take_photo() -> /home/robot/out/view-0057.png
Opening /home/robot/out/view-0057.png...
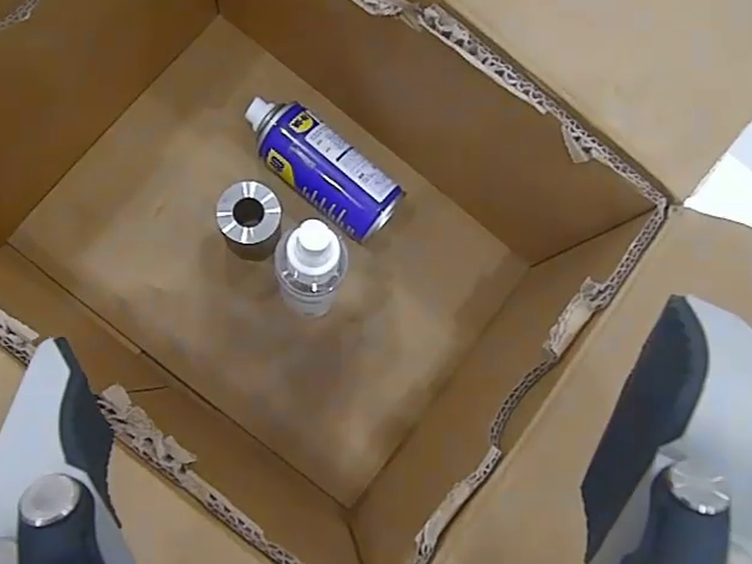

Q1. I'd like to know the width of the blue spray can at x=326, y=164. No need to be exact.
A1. My estimate is 4 cm.

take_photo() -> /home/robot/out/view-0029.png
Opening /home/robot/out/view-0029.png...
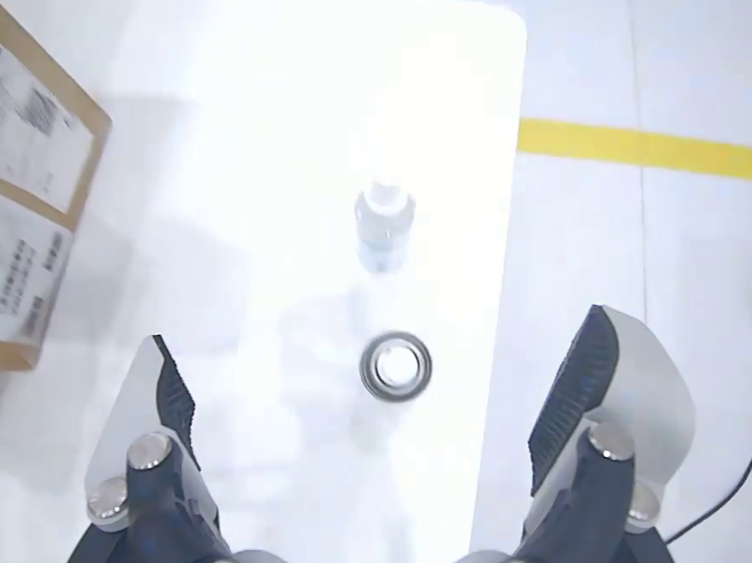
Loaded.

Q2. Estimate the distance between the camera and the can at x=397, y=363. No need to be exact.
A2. Roughly 33 cm.

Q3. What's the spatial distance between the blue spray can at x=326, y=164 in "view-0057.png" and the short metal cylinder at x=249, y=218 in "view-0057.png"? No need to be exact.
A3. About 6 cm.

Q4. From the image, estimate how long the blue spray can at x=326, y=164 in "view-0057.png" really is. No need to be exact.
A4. I'd say 12 cm.

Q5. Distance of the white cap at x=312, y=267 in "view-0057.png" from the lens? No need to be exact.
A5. Roughly 28 cm from the viewpoint.

